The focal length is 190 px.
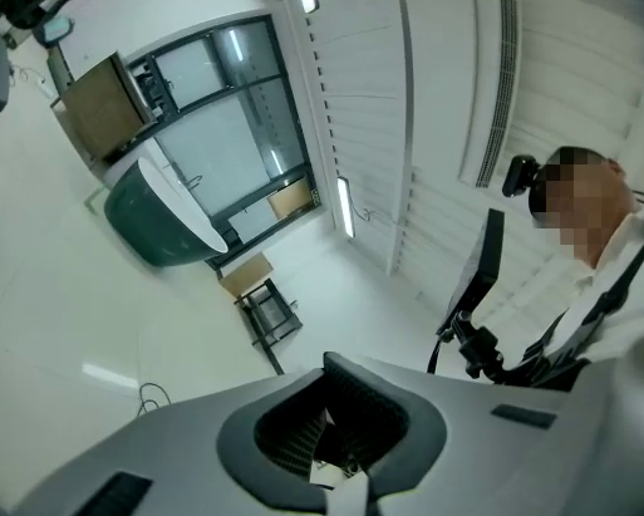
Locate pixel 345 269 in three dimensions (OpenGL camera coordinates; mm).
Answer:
(484, -229, -3814)

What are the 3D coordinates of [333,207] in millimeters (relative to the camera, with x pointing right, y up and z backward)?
(230, 1033, -3818)

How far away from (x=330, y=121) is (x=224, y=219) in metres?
2.340

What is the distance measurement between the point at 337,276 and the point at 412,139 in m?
2.701

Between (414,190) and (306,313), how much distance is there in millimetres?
2672

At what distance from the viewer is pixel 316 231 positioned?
4026mm

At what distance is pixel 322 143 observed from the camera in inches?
110.01

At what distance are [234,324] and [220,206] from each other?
1907 millimetres

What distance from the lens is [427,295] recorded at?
124.69 inches

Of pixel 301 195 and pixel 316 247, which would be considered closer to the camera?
pixel 301 195

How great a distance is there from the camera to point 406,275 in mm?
3398

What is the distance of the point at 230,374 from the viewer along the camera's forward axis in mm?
1620

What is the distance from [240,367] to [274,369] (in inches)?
44.05

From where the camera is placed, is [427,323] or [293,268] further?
[293,268]

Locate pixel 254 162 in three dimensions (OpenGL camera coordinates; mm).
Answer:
(-1090, 1542, -2794)

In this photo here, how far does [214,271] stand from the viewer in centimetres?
336.5

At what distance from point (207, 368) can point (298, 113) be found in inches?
139.93

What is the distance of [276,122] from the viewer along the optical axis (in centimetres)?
260.4

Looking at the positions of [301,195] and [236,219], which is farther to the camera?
[301,195]

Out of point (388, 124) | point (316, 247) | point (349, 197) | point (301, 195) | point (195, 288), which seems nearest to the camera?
point (388, 124)

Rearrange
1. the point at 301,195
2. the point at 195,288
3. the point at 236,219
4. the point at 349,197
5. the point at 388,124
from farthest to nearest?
the point at 301,195, the point at 236,219, the point at 349,197, the point at 195,288, the point at 388,124

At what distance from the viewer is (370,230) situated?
3396 mm

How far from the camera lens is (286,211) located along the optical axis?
3697mm
